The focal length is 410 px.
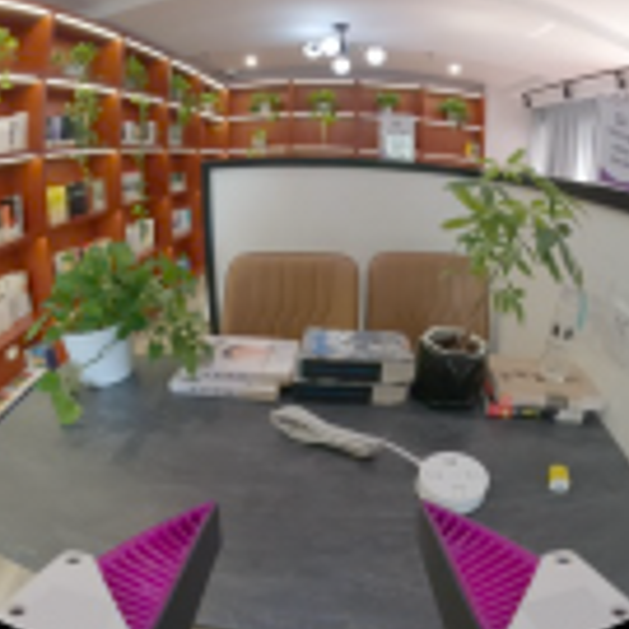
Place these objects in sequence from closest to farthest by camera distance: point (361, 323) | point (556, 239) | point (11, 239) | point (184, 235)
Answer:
point (556, 239)
point (361, 323)
point (11, 239)
point (184, 235)

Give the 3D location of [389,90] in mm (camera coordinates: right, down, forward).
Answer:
(885, -2706, 4314)

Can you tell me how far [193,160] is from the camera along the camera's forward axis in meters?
4.000

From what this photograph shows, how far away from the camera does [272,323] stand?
4.120ft

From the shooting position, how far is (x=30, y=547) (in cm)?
37.0

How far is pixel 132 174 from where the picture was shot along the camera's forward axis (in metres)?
2.828

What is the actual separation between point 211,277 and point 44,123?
1.315 m

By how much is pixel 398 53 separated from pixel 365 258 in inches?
116.55

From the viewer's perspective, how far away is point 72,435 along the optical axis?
609mm

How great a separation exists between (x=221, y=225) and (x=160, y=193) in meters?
1.889

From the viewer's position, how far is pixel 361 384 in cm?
71.7

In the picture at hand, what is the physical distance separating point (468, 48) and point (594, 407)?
3346mm

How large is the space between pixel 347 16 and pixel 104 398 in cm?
287.9

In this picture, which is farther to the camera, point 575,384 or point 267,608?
point 575,384

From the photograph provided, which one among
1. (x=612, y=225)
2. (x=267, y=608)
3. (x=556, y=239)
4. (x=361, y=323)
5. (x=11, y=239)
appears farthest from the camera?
(x=11, y=239)

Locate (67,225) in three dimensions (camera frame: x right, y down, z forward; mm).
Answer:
(-1598, -609, 2259)

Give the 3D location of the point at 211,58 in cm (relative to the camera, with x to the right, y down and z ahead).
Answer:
(-108.2, -278.3, 364.1)

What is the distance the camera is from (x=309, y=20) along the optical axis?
243.0 cm

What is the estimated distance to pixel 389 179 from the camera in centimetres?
163.4

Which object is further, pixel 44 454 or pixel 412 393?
pixel 412 393

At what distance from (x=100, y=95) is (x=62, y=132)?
49.9 centimetres

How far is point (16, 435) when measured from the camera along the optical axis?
58.6 cm

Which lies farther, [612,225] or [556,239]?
[612,225]
